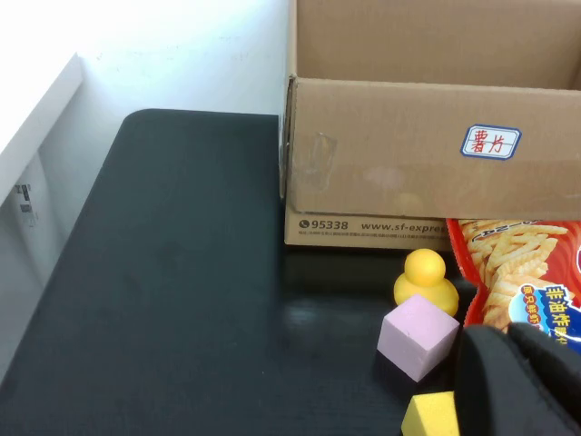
Input: What's the distance to the pink cube at (418, 334) from the camera position? Measure in centimeters.
Output: 36.1 centimetres
Input: Point (523, 104) or point (62, 128), which one's closer?
Output: point (523, 104)
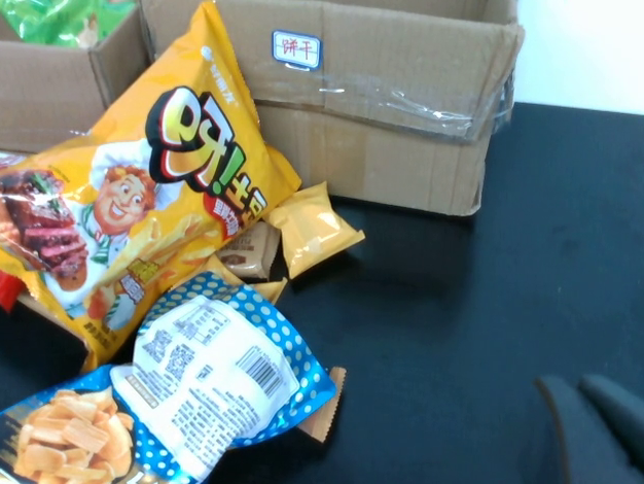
Input: What's the distance to the blue bag at (191, 380) from the camera position? Measure in centimeters.
Output: 39.0 centimetres
Input: Point (22, 386) or point (420, 240), which one's closer?
Output: point (22, 386)
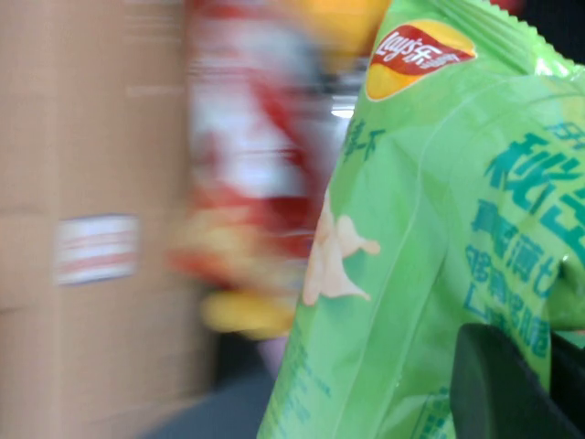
Input: What's the distance to point (247, 390) from the camera position? Measure in centimeters.
Output: 44.5 centimetres
Input: Point (268, 353) or point (577, 394), which one's closer?
Output: point (577, 394)
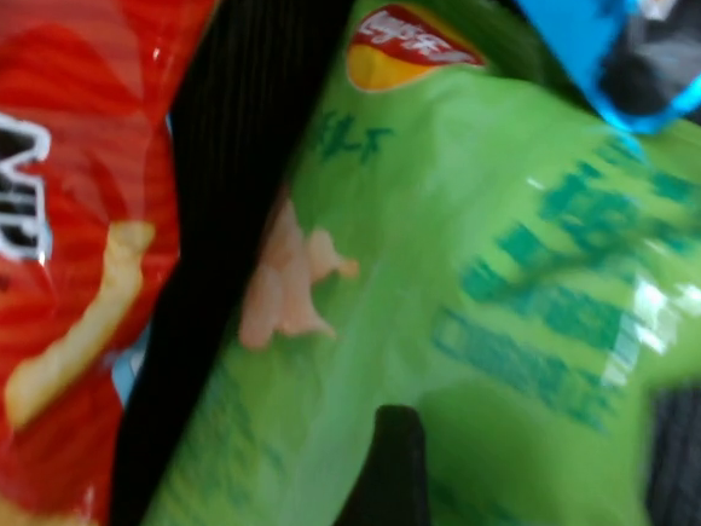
Input: What's the distance to the red bag at (52, 221) from the camera position? Measure in centimeters.
Output: 15.3 centimetres
